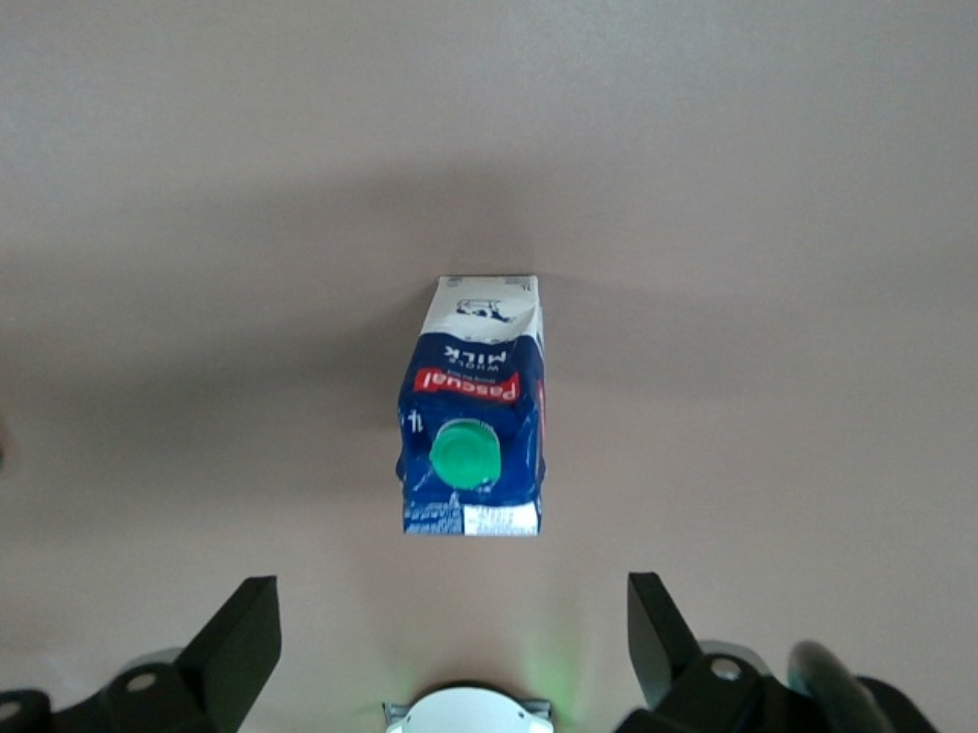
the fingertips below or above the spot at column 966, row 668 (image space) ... above
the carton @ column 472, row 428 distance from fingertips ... 0.12m
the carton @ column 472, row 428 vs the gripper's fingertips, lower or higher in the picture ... higher
